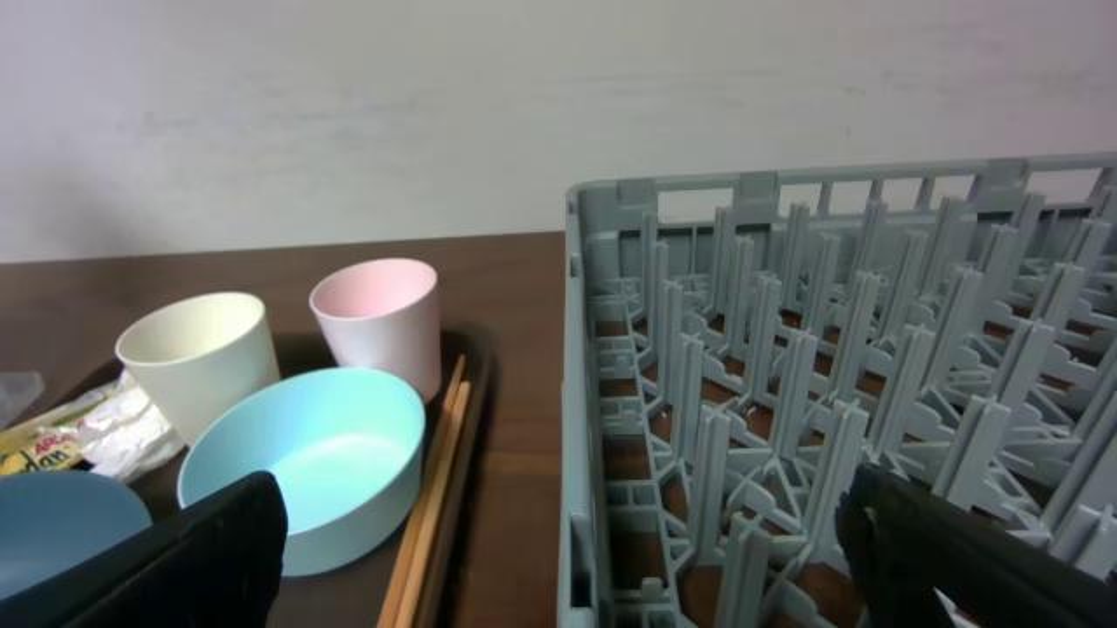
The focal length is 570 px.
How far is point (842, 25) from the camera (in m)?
0.517
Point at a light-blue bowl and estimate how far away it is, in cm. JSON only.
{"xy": [323, 430], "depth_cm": 33.5}
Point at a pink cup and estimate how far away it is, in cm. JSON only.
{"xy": [397, 321], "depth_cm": 32.5}
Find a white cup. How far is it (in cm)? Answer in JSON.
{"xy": [199, 377], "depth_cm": 30.0}
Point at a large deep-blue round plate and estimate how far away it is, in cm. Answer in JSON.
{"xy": [72, 511], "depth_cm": 26.9}
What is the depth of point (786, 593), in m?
0.231
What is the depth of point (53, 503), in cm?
27.1
